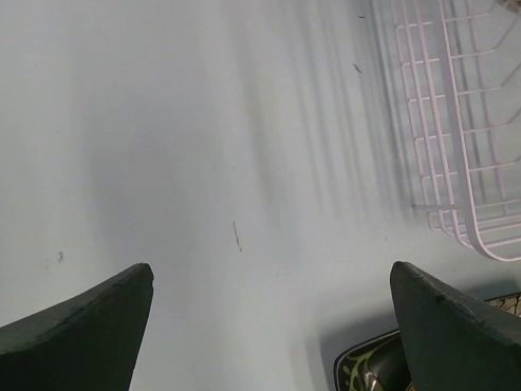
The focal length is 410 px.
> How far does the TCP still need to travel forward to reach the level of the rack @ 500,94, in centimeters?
22.6 cm in the pointing direction.
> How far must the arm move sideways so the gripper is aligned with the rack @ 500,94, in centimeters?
19.5 cm to the right to line up with the rack @ 500,94.
